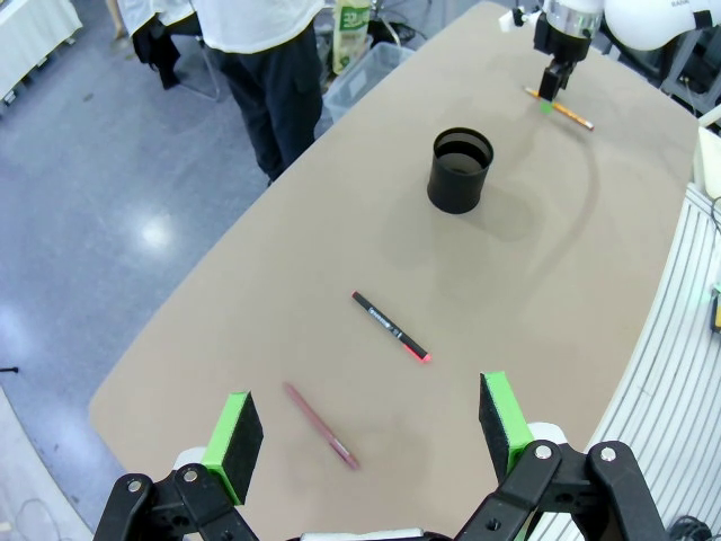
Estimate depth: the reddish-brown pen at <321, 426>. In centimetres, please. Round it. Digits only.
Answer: 49
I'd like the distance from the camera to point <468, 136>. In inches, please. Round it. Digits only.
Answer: 21
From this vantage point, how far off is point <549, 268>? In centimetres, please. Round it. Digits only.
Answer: 55
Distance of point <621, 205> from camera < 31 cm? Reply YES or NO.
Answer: NO
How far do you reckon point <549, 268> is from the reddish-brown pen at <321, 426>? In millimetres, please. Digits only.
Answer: 384
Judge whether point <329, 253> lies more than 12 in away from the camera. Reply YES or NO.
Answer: YES
